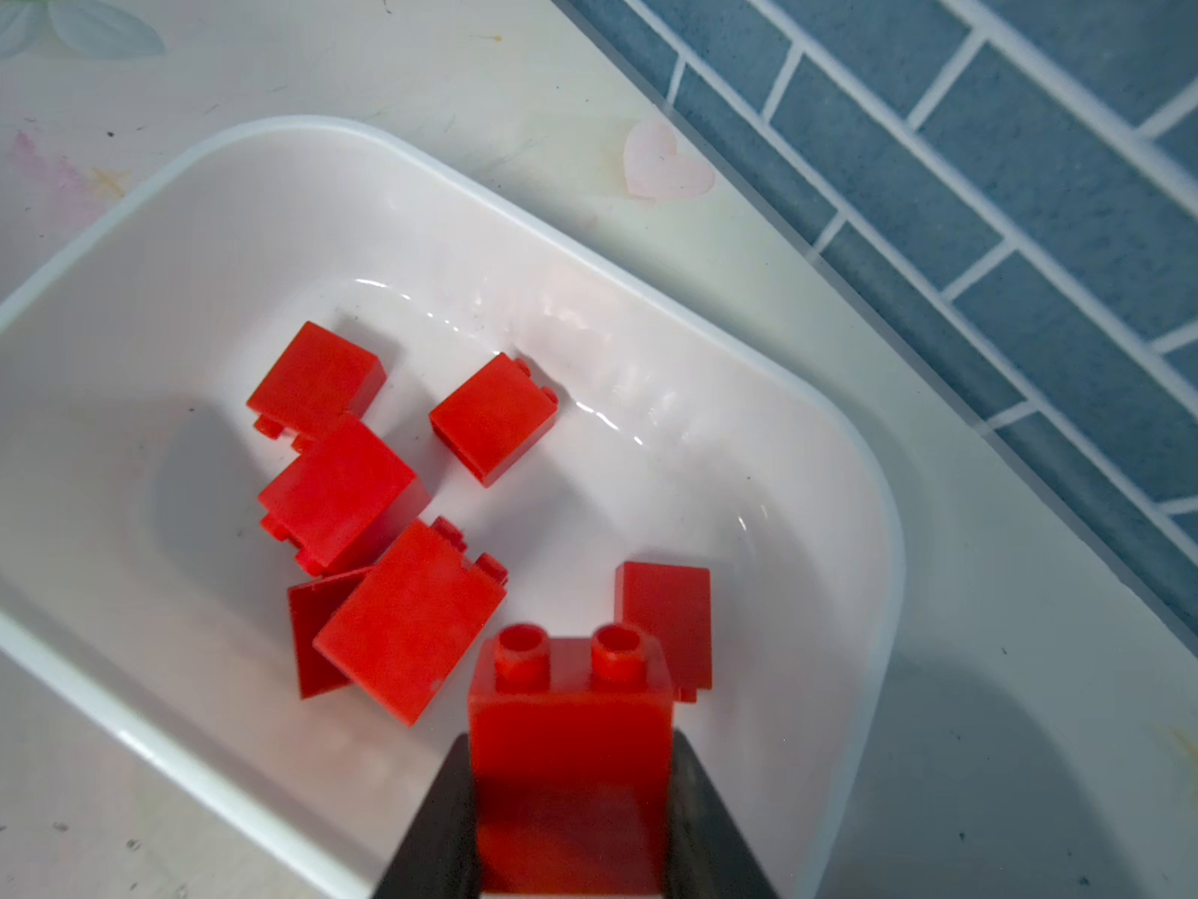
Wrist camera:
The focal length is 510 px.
> Do you know how wide the red lego at (494, 416) is?
4.0 cm
> Tell me the distance from the viewpoint to the red lego at (494, 416).
19.1 cm
